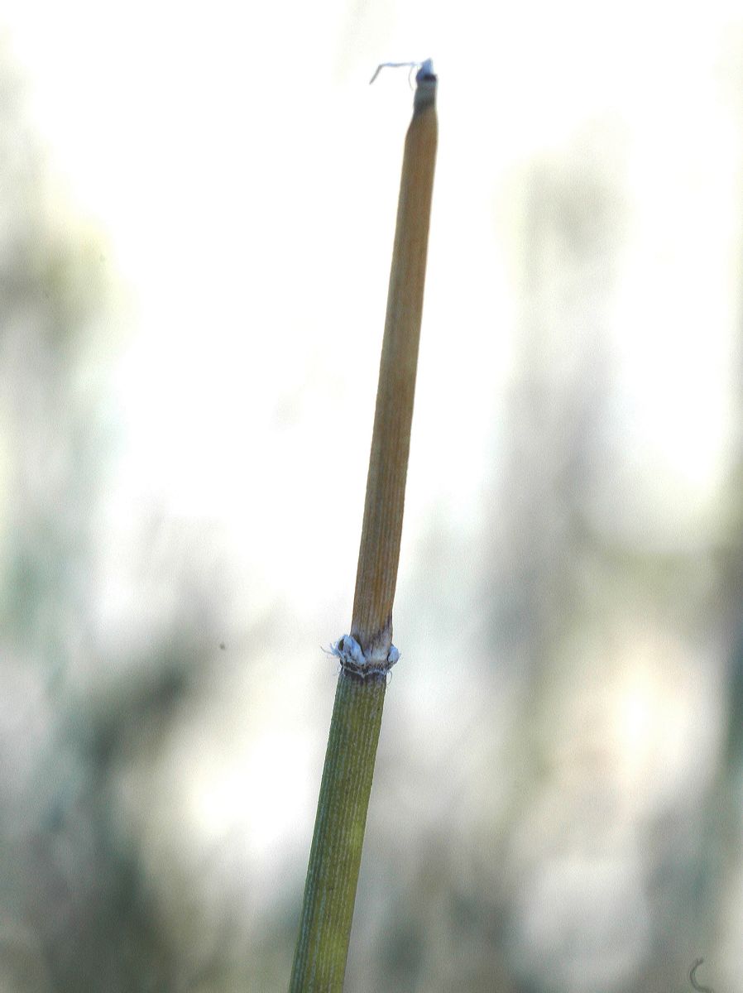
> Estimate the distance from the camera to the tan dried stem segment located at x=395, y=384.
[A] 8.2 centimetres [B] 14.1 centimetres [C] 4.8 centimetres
A
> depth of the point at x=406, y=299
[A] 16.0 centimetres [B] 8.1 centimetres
B
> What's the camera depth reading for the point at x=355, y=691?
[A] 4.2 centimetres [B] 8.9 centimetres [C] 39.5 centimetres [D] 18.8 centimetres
B
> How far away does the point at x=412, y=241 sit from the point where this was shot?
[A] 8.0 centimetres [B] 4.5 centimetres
A
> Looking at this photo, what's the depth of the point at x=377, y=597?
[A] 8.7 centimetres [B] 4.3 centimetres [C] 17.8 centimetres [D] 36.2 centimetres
A
